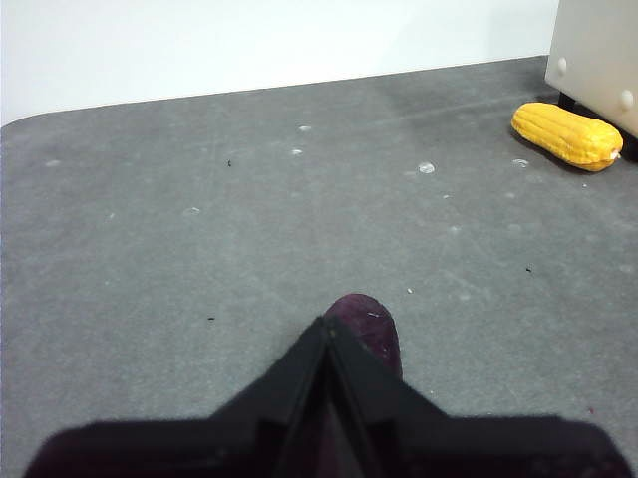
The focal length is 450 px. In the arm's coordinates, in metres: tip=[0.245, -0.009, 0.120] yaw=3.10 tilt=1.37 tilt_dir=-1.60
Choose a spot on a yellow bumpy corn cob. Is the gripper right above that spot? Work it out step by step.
Yellow bumpy corn cob: pixel (588, 143)
Going straight down, the gripper lands: below the picture
Gap right in the picture ≈ 0.224 m
Gap up in the picture ≈ 0.293 m
Picture right, in the arm's axes = (cos(yaw), sin(yaw)) = (cos(3.10), sin(3.10)) = (-0.999, 0.042)
Picture up, in the arm's axes = (-sin(yaw), cos(yaw)) = (-0.042, -0.999)
Move = gap right * picture right + gap up * picture up = 0.224 * (-0.999, 0.042) + 0.293 * (-0.042, -0.999) = (-0.236, -0.283) m
Target = tip + move = (0.245, -0.009) + (-0.236, -0.283) = (0.009, -0.292) m
Distance to move = sqrt((-0.236)^2 + (-0.283)^2) = 0.368 m
Lined up (within 0.02 m)? 0.368 >= 0.02, so no
